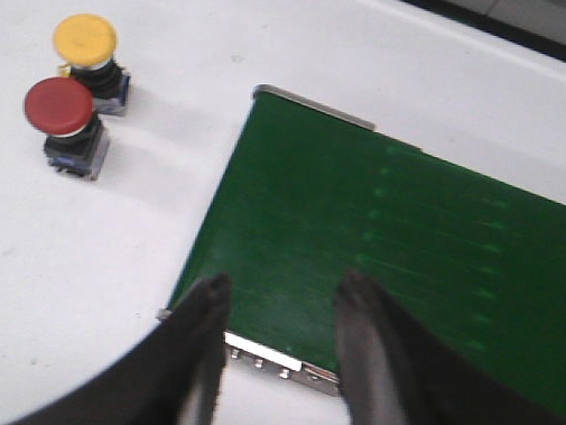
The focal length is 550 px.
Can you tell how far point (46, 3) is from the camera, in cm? about 43.2 centimeters
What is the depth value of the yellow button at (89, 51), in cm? about 33.8 centimeters
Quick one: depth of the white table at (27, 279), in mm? about 361 millimeters
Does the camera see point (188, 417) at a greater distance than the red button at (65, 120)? nope
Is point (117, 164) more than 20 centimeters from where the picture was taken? yep
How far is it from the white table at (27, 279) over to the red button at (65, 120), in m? about 0.112 meters
